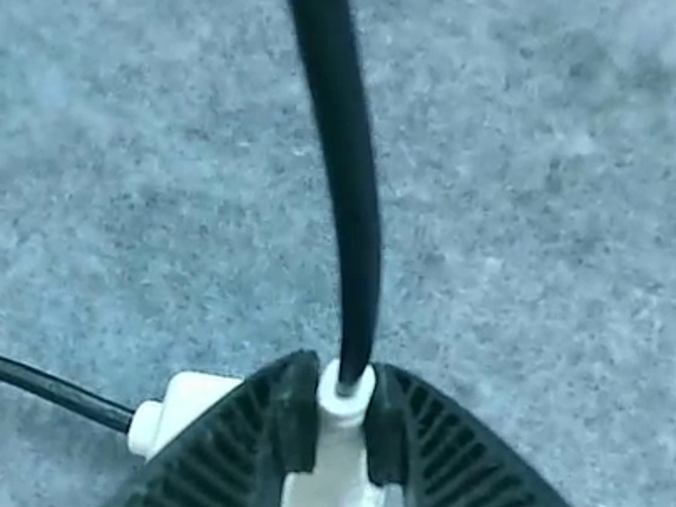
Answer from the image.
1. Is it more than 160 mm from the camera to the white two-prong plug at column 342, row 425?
No
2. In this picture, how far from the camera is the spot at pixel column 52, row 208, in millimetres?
159 mm
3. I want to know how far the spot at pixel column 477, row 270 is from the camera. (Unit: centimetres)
14.1 cm
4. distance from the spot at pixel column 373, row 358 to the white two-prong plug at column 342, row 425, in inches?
1.1 in
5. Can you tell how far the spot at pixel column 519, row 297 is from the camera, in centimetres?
13.9 cm
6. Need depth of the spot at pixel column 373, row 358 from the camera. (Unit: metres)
0.144 m
